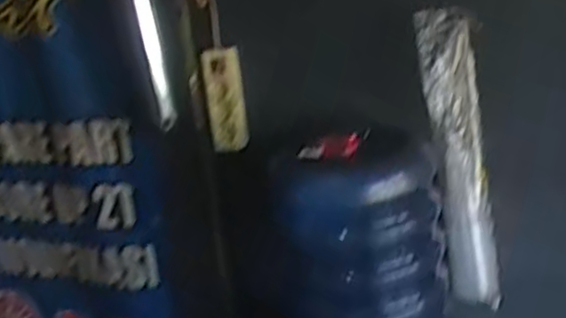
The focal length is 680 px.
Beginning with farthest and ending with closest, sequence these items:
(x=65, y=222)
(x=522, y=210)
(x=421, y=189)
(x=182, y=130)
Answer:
1. (x=65, y=222)
2. (x=182, y=130)
3. (x=522, y=210)
4. (x=421, y=189)

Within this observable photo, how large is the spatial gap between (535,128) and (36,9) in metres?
0.93

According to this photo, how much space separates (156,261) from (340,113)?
0.50m

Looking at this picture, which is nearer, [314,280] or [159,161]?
[314,280]

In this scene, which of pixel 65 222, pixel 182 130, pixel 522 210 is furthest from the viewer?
pixel 65 222

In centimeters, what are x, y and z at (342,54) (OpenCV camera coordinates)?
(10.6, -18.5, 120.0)

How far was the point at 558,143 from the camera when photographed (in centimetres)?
106.9

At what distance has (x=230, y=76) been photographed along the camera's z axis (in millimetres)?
1209

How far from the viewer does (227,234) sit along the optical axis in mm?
1306

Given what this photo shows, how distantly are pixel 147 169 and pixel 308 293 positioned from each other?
416 millimetres

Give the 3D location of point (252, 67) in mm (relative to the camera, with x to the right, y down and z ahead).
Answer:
(-55, -167, 1231)

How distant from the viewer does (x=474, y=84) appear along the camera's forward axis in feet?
3.49

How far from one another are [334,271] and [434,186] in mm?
208

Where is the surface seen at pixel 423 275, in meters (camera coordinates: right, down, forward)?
(0.209, 0.174, 1.005)

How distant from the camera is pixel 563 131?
106.3cm

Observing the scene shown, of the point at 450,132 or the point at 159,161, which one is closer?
the point at 450,132

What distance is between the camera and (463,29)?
3.402 feet

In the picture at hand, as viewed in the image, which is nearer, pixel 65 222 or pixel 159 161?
pixel 159 161

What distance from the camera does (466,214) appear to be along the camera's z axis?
1087mm

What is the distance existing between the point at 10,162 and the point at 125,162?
0.29m

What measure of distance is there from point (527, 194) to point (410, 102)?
261 mm

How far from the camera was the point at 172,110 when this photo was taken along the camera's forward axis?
1226 millimetres

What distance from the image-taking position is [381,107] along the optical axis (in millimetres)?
1220
